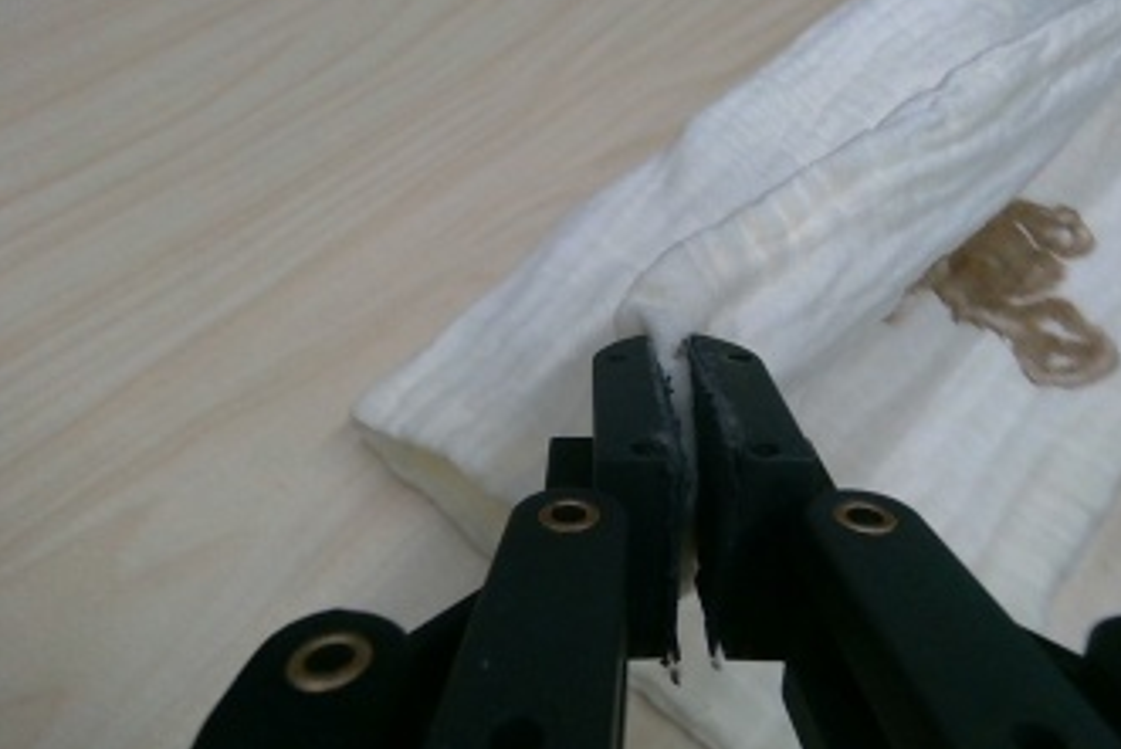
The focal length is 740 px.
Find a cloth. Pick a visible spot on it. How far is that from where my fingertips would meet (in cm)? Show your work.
Where the fingertips would meet: at (673, 394), depth ≈ 11.2 cm
Cloth: at (956, 99), depth ≈ 16.9 cm
Forward = object depth - fingertip depth = 16.9 - 11.2 = 5.7 cm
Right of the fingertips ≈ 7.1 cm
Down from the fingertips ≈ -6.5 cm
Distance = √(forward² + right² + down²) = √(5.7² + 7.1² + (-6.5)²) = 11.2 cm
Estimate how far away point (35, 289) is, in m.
0.190
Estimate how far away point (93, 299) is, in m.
0.188
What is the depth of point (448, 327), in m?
0.186
